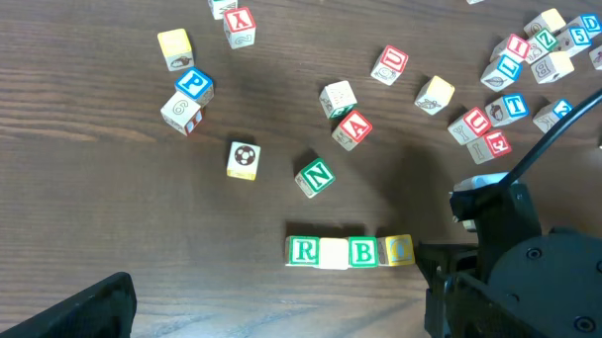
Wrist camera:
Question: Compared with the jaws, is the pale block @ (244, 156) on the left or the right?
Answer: Going by the photo, left.

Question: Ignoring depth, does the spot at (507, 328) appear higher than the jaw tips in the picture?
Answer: No.

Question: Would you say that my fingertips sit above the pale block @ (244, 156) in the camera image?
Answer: No.

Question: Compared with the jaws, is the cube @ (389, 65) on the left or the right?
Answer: Going by the photo, right.

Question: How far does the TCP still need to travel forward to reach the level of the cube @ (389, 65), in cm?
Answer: Still 33.6 cm.

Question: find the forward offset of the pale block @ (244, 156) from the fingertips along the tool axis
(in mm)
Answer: Roughly 234 mm ahead of the tips.

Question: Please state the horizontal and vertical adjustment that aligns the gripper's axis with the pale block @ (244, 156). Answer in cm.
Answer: Move 4.4 cm left and 5.2 cm down.

